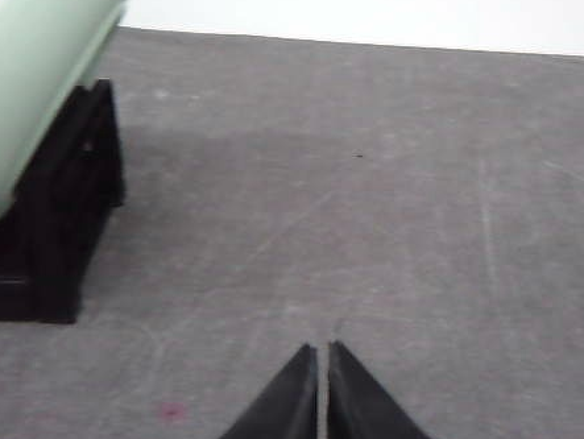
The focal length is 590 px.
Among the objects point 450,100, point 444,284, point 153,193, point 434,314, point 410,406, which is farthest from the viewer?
point 450,100

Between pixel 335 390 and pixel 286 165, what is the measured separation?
34.2cm

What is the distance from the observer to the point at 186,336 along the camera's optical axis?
11.27 inches

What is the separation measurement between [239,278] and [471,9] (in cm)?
49.7

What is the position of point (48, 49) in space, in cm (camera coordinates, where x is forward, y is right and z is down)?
(21.8, -8.7, -6.1)

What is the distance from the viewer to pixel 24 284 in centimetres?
28.1

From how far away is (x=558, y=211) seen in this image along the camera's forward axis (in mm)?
398

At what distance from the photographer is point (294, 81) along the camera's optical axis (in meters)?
0.579

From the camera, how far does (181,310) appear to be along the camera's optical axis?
30.3 cm

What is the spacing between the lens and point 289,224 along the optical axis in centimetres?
37.0

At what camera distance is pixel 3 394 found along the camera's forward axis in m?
0.255

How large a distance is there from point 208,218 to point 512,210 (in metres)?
0.202

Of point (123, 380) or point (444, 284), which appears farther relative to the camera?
point (444, 284)

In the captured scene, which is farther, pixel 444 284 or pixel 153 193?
pixel 153 193

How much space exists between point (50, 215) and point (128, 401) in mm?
86

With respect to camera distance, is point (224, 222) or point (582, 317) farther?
point (224, 222)

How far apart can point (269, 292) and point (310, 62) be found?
0.373 m

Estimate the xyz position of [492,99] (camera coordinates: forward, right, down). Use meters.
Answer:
(0.566, 0.193, -0.115)

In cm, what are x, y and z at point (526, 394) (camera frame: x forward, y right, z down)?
(26.3, 10.5, 7.9)

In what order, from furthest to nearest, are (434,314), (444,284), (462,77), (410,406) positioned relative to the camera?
(462,77) → (444,284) → (434,314) → (410,406)

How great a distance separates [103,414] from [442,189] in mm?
268

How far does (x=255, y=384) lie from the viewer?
264 millimetres

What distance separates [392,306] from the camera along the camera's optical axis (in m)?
0.310
